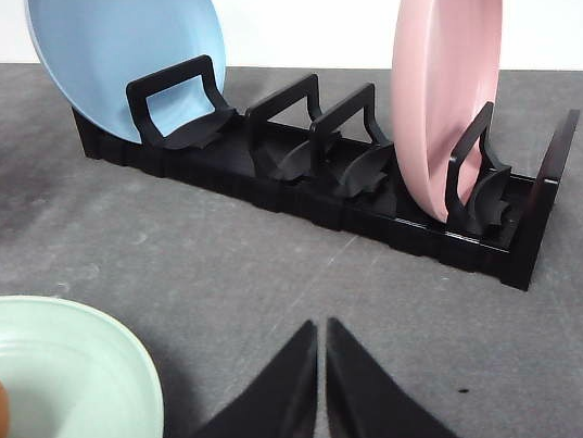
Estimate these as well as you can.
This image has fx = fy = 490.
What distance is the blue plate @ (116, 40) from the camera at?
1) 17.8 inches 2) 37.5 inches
1
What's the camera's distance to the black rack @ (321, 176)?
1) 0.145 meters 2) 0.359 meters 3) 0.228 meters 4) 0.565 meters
2
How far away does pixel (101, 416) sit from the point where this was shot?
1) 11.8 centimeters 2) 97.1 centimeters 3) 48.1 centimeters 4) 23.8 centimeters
4
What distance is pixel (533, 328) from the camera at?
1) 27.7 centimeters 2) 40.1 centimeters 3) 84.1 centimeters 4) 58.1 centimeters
1
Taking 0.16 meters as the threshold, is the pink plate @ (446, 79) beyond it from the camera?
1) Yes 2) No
1
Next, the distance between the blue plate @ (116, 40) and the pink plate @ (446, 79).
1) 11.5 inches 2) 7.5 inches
1
